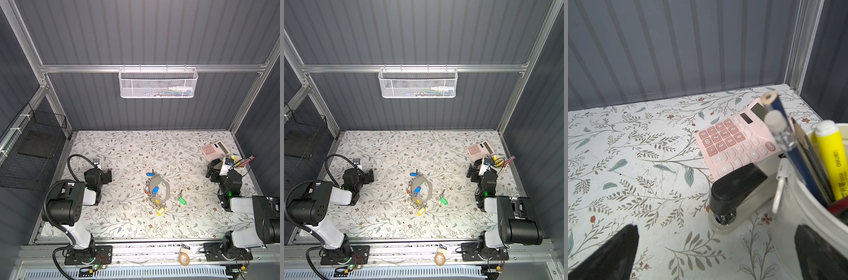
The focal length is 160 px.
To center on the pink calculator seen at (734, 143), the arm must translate right.
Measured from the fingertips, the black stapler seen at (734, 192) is 74 millimetres away.
